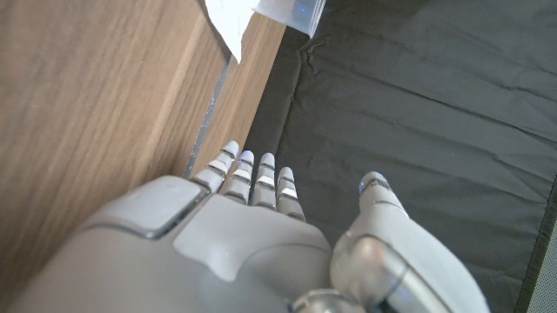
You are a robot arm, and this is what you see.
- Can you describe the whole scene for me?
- A pale grey robotic hand with jointed fingers and a thumb extends from the bottom of the view. On the left is a brown wood-grain surface, and on the right is a dark, wrinkled sheet. At the top edge, a white paper-like piece and something clear and plastic-looking are partly visible.
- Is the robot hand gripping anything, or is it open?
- Open and empty
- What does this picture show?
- A light grey robotic hand reaches out over a wooden surface and a dark, creased sheet of material.
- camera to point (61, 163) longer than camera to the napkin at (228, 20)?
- no
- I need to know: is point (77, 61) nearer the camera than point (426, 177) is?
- yes
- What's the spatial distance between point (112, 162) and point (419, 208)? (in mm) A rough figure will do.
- 616 mm
